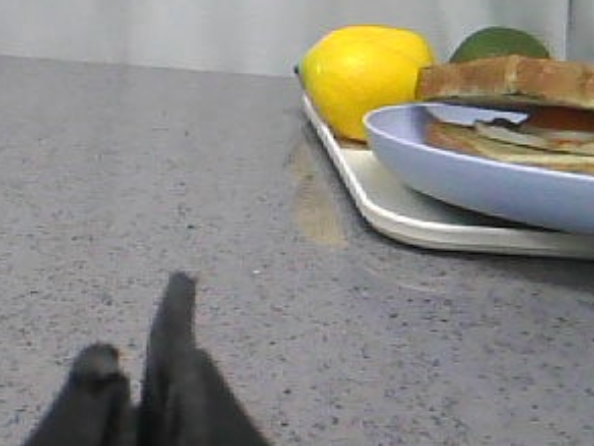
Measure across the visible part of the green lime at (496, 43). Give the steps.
Actual size ~ 5.2 cm
Edge pixels: (458, 45), (539, 41)
Apparent size = sqrt((539 - 458)**2 + (45 - 41)**2) = 81 px
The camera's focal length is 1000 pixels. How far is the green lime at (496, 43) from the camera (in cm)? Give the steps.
Distance = focal length * actual size / apparent size = 1000 * 5.2 / 81 = 64.2 cm
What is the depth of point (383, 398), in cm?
32.5
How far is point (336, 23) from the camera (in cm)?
78.4
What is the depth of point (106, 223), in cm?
46.3
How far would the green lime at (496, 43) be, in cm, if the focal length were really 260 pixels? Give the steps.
Distance = focal length * actual size / apparent size = 260 * 5.2 / 81 = 16.7 cm
